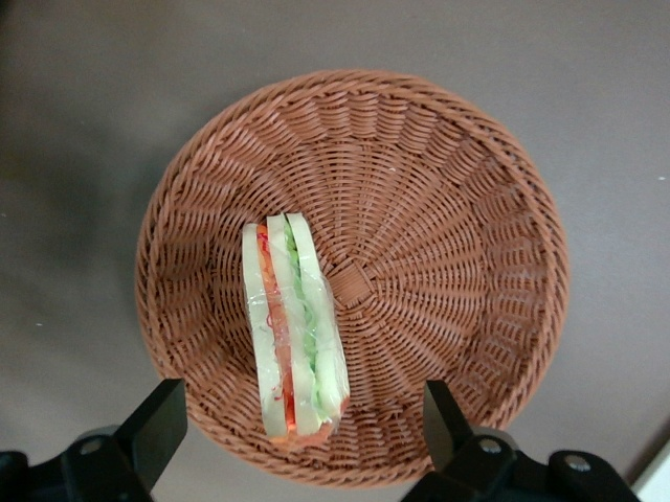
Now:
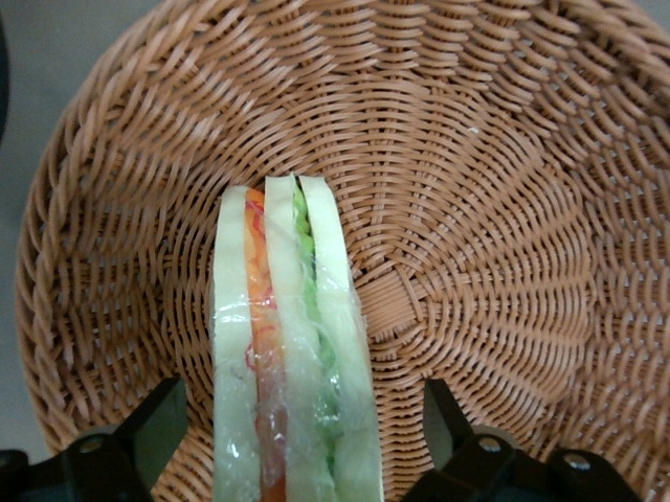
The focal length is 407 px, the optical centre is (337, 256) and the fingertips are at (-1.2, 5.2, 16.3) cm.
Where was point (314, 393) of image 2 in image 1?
[302, 334]
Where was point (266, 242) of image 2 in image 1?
[271, 257]
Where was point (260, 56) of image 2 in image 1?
[254, 146]
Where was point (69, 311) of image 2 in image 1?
[165, 309]
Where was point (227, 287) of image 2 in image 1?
[253, 286]
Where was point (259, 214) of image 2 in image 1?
[265, 241]
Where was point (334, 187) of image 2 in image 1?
[309, 217]
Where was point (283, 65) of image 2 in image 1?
[269, 147]
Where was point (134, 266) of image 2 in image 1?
[195, 278]
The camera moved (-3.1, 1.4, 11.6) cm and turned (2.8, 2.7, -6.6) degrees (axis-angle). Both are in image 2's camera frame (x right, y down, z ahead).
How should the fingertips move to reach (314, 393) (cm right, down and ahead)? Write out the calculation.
In image 1: (302, 334)
Lens distortion: small
Without the rotation = (302, 334) rotated by (-2.8, -2.7, 6.6) degrees = (272, 350)
Parallax in y = 350 − 393 = -43 px
Pixels from centre = 350 − 256 = 94 px
Depth = (focal length × move down − pixels from centre × move ahead) / parallax = (407 × 1.4 − 94 × 11.6) / (-43) = (569.8 − 1090.4) / (-43) = -520.6 / (-43) = 12.1 cm
Right of the camera = (x − centre x) × depth / focal length = (314 − 337) × 12.1 / 407 = -0.7 cm
Down from the camera = (y − centre y) × depth / focal length = (393 − 256) × 12.1 / 407 = 4.1 cm
Offset = (right, down, depth) − fingertips = (-0.7, 4.1, 12.1) − (-1.2, 5.2, 16.3) = (0.5, -1.1, -4.2) cm
Is that point where the fingertips would close? no
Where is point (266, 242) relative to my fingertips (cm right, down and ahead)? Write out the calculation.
In image 1: (271, 257)
Lens distortion: small
Without the rotation = (271, 257) rotated by (-2.8, -2.7, 6.6) degrees = (250, 268)
Parallax in y = 268 − 242 = 26 px
Pixels from centre = 268 − 256 = 12 px
Depth = (focal length × move down − pixels from centre × move ahead) / parallax = (407 × 1.4 − 12 × 11.6) / 26 = (569.8 − 139.2) / 26 = 430.6 / 26 = 16.6 cm
Right of the camera = (x − centre x) × depth / focal length = (266 − 337) × 16.6 / 407 = -2.9 cm
Down from the camera = (y − centre y) × depth / focal length = (242 − 256) × 16.6 / 407 = -0.6 cm
Offset = (right, down, depth) − fingertips = (-2.9, -0.6, 16.6) − (-1.2, 5.2, 16.3) = (-1.7, -5.8, 0.3) cm
Is that point where the fingertips would close? no
